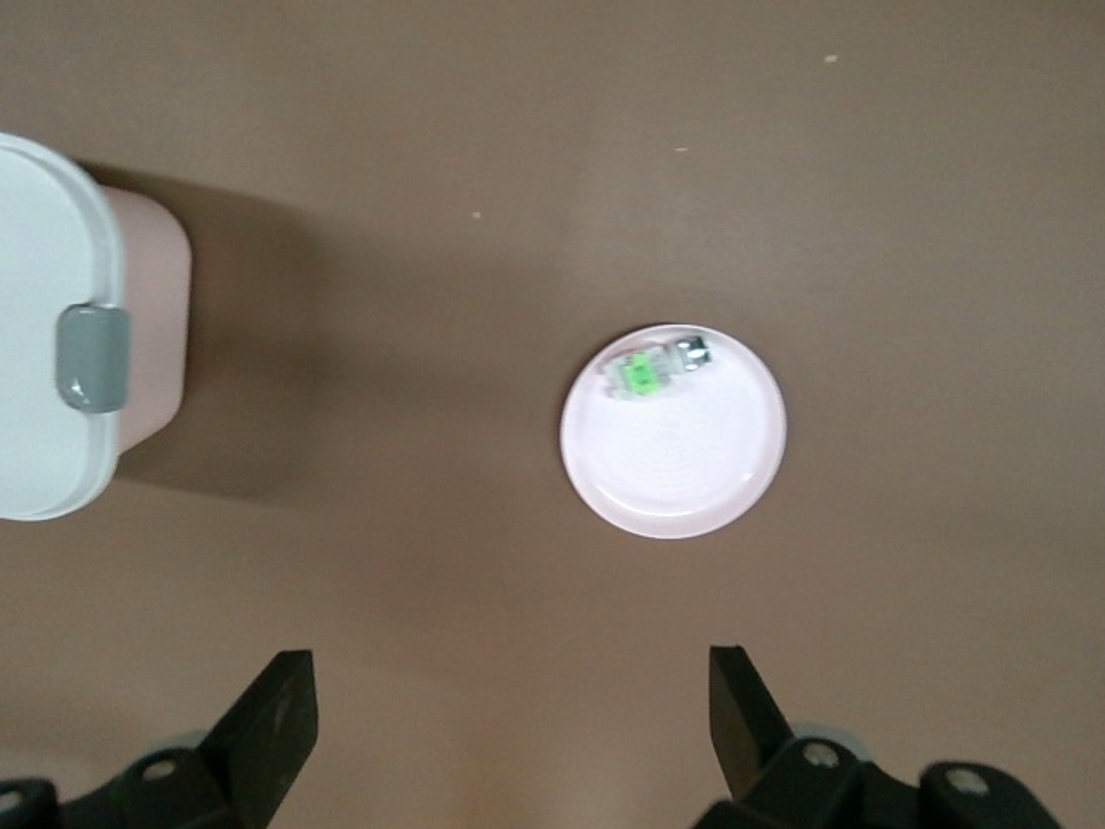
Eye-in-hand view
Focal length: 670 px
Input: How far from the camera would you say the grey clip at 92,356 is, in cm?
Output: 40.0
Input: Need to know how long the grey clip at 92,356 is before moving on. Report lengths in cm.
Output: 6.6
